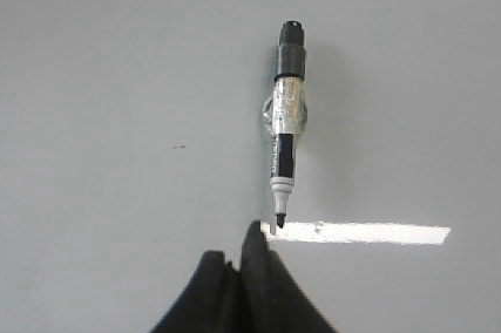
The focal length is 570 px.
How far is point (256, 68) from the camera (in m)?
0.393
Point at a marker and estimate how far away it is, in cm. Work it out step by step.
Pixel: (286, 107)
Endpoints: (287, 22), (287, 211)
Span in the image = 211 − 22 = 189 px
Physical span ≈ 12.4 cm
Depth = focal length × physical span ÷ span in the image = 570 × 12.4 ÷ 189 = 37.4 cm
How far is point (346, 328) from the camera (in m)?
0.359
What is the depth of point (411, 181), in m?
0.382
